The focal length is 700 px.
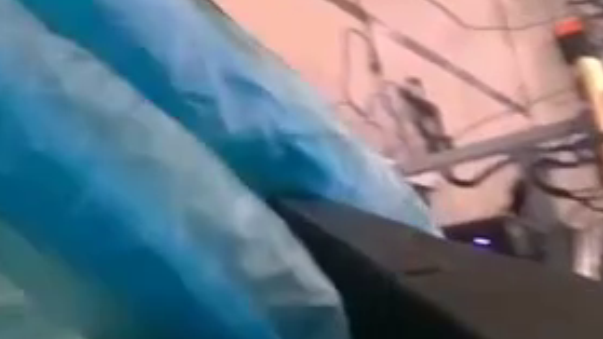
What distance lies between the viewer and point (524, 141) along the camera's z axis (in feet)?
8.750

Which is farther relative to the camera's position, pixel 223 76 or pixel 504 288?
pixel 223 76

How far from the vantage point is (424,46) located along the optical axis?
3.589 metres

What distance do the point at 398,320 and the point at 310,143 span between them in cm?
4.2

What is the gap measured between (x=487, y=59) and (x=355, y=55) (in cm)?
168.1

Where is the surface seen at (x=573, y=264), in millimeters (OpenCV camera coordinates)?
(878, 302, 2489)

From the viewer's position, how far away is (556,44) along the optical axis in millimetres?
5652

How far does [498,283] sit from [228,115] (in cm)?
4.4

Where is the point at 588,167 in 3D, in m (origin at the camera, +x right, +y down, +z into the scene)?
(0.897, -0.016, 2.378)

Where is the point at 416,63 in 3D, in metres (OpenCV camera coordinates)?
(0.542, -0.518, 3.468)

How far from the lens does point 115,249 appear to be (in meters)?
0.072

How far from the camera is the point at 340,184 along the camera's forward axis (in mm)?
105

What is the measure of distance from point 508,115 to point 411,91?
4.174ft

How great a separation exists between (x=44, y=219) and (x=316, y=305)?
1.16 inches

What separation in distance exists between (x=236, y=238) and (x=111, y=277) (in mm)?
14

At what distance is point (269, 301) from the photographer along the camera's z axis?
73 millimetres

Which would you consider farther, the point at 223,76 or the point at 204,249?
the point at 223,76

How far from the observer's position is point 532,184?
8.339 ft

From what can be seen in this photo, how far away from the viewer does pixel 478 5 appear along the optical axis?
14.670 feet

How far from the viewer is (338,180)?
0.104m
